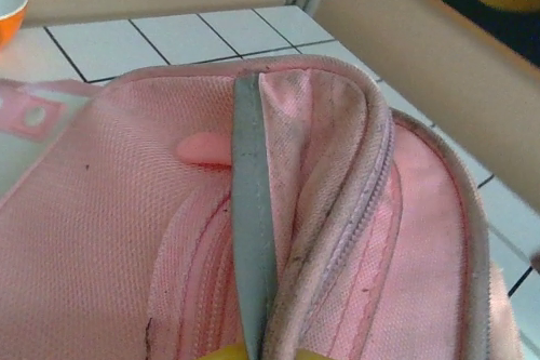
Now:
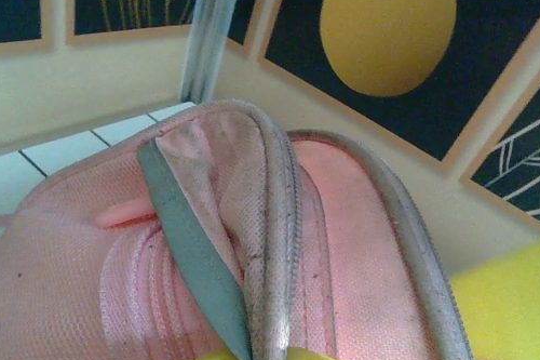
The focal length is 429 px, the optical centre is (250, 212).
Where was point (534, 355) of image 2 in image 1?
out of view
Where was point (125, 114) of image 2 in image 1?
[231, 7]
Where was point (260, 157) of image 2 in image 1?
moved
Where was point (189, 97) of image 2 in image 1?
[295, 1]
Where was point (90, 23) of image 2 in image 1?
out of view
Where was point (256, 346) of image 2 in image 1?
moved
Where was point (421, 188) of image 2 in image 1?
[539, 122]
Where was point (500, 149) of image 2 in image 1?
out of view
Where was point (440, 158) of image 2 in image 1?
out of view
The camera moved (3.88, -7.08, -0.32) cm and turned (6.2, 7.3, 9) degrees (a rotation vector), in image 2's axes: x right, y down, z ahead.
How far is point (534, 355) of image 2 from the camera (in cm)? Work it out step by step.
Match in image 1: out of view, so can't triangulate
Depth ≈ 11.4 cm
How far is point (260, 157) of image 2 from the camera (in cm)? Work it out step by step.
Match in image 1: it moved, so can't triangulate
Depth ≈ 11.0 cm
